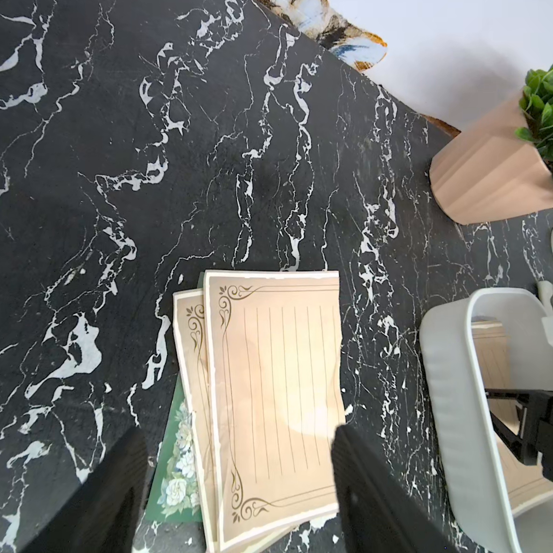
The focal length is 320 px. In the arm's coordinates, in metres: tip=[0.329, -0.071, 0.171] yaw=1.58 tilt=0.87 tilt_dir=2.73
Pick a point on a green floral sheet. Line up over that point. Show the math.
Green floral sheet: at (178, 459)
Spot straight below the gripper: (146, 400)
Offset right in the picture ~ 0.026 m
Offset up in the picture ~ -0.039 m
Picture right, in the arm's axes = (cos(yaw), sin(yaw)) = (cos(1.58), sin(1.58)) = (-0.009, 1.000)
Picture up, in the arm's axes = (-sin(yaw), cos(yaw)) = (-1.000, -0.009)
Move = offset right * picture right + offset up * picture up = 0.026 * (-0.009, 1.000) + (-0.039) * (-1.000, -0.009) = (0.039, 0.026) m
Goal = tip + move = (0.329, -0.071) + (0.039, 0.026) = (0.368, -0.045) m
Distance to move = sqrt(0.039**2 + 0.026**2) = 0.047 m
Lined up before moving (within 0.02 m)? 0.047 >= 0.02, so no
